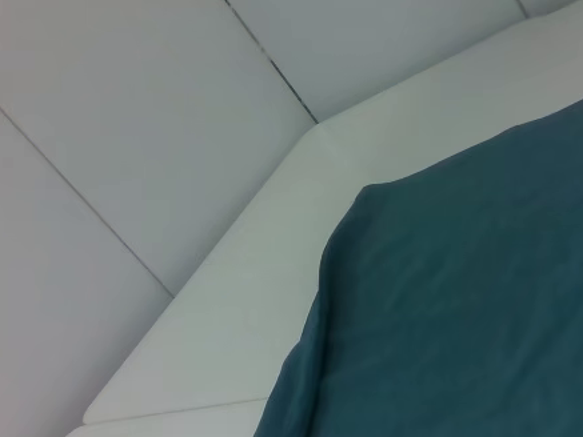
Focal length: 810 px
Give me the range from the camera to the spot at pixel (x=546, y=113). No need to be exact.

About 29 inches

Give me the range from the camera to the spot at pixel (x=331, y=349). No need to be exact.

About 25 inches

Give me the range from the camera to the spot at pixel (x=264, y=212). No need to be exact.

About 42 inches

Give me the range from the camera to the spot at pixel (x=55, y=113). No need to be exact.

About 40 inches

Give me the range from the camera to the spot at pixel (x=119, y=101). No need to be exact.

About 42 inches

